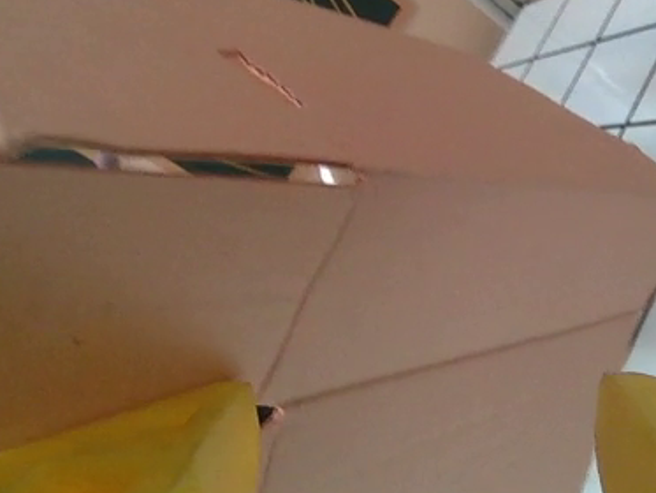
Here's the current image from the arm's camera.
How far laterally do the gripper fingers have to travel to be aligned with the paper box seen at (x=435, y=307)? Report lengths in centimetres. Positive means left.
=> -0.2
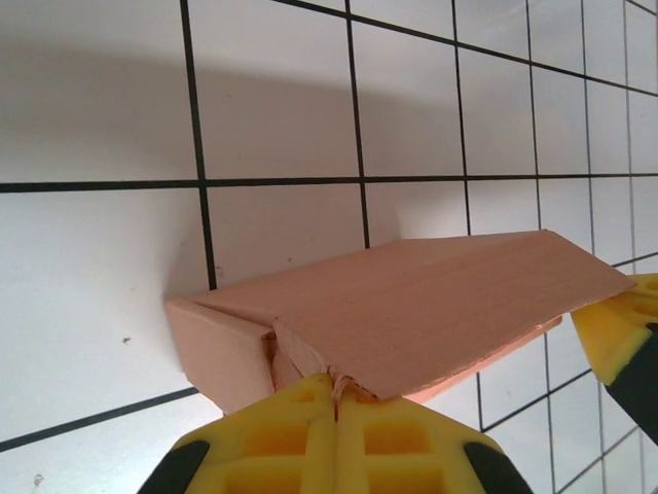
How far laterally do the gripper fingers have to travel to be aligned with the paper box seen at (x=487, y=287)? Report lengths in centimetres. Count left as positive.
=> -5.0
